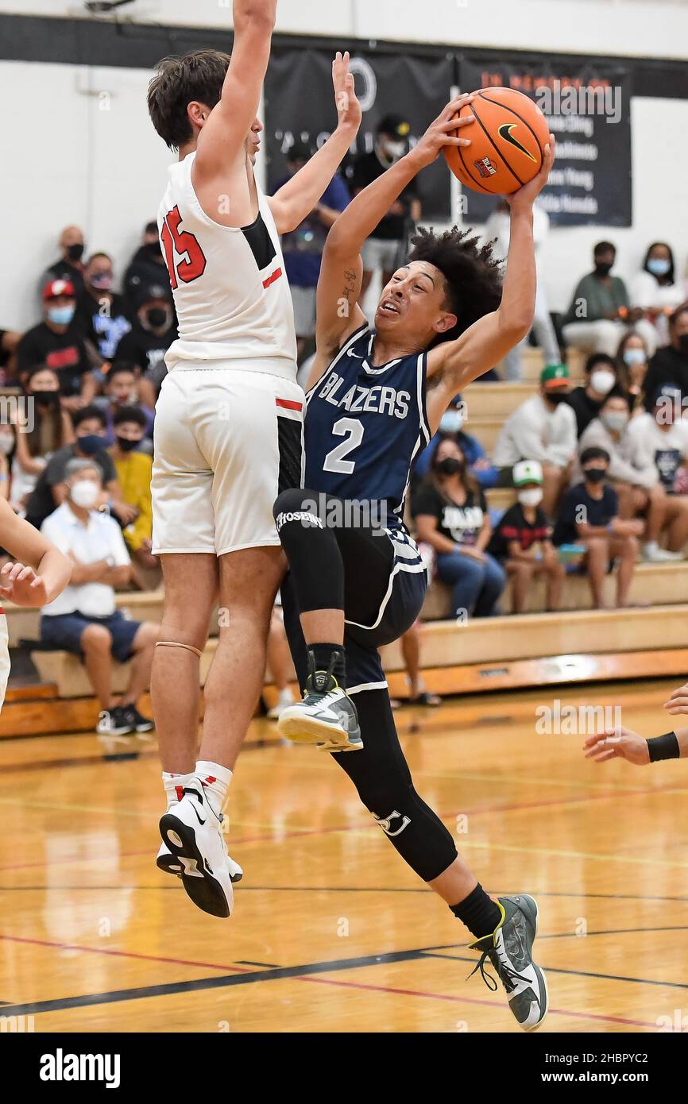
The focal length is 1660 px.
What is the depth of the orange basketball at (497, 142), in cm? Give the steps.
Edges: (497, 87), (497, 195)
Actual size ≈ 28.9 cm
Size in the image = 195 − 87 = 108 px
Depth = focal length × actual size / size in the image = 1660 × 28.9 / 108 = 444.2 cm
